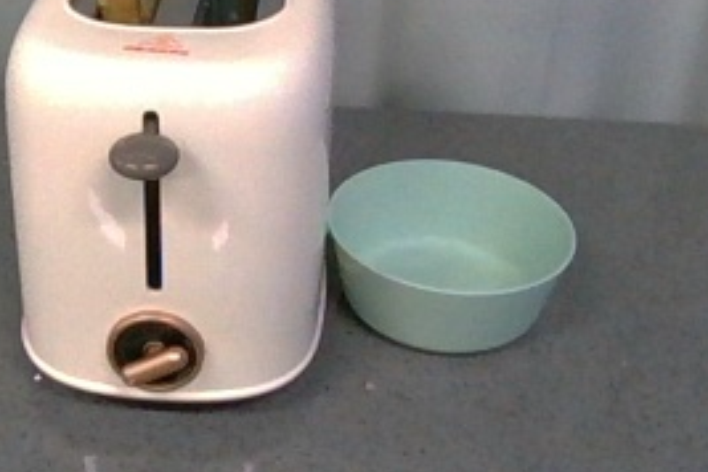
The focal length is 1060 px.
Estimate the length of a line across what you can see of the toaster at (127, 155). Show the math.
Real span ≈ 12.2 cm
Edge pixels: (9, 155), (327, 155)
Apparent span = 327 - 9 = 318 px
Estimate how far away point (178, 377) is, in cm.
42.9
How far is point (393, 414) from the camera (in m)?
0.463
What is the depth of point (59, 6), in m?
0.421
